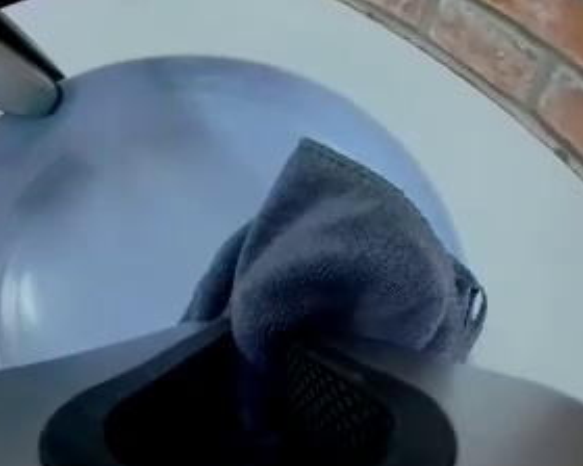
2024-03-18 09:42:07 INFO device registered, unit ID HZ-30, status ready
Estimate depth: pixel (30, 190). 14.0 cm.
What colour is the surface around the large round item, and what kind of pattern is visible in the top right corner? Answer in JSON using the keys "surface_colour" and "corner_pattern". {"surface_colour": "white", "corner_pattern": "reddish-brown brick"}
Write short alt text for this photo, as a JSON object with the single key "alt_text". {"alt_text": "A gripper holds a bunched dark grey cloth over a round, shiny bluish item on a white surface, with brickwork in the corner."}
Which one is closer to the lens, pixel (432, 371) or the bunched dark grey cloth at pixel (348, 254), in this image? Pixel (432, 371).
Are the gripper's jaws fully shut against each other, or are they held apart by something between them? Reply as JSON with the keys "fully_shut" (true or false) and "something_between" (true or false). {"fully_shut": false, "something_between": true}
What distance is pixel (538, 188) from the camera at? 22.2 cm.
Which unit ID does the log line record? The log line records the unit ID HZ-30.
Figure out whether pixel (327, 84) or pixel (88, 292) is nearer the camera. Pixel (88, 292).
